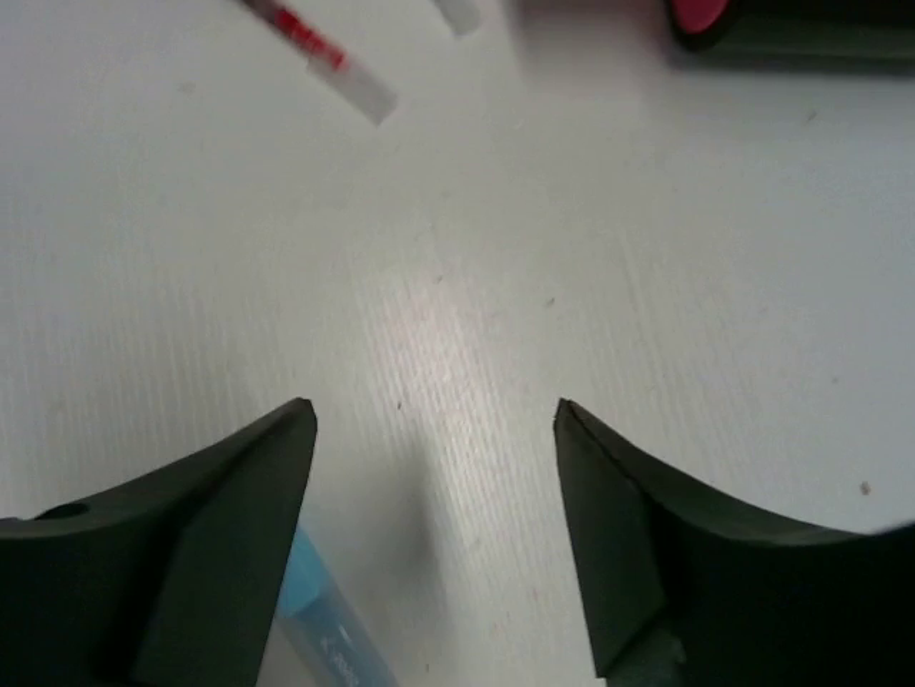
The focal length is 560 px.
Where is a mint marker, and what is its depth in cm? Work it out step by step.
Position in the image: (316, 616)
Endpoints: (291, 641), (347, 607)
Span in pixels = sqrt((347 - 291)^2 + (641 - 607)^2) = 66 px
Actual span: about 2.4 cm
Distance = focal length * actual span / span in pixels = 560 * 2.4 / 66 = 20.4 cm
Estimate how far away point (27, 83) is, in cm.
23.1
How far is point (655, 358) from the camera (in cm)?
26.7
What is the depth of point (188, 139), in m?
0.241
